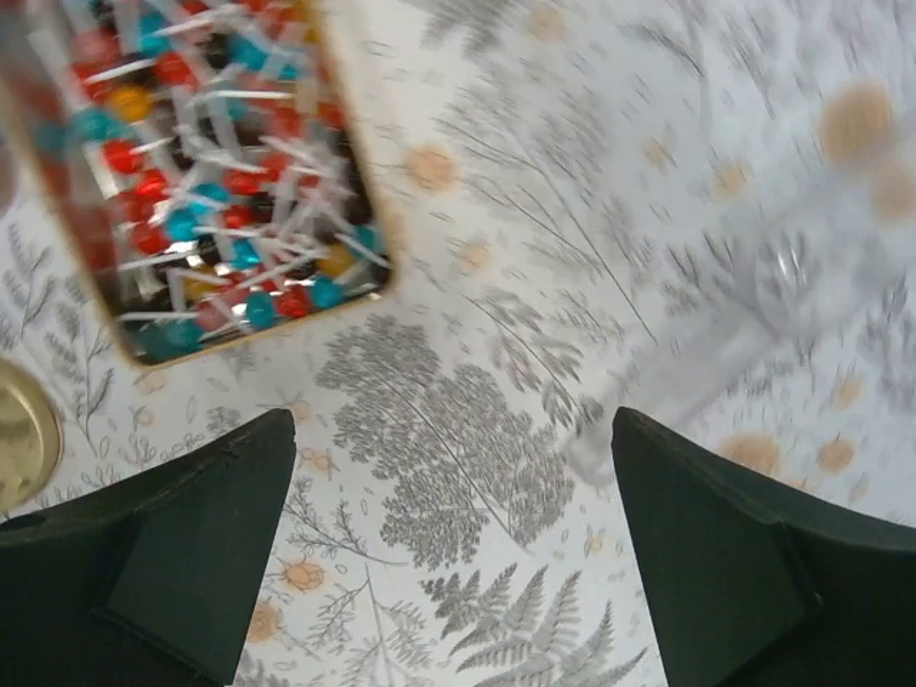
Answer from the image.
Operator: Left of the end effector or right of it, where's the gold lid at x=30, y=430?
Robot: left
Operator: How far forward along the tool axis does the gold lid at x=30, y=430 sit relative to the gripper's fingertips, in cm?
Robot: ~5.5 cm
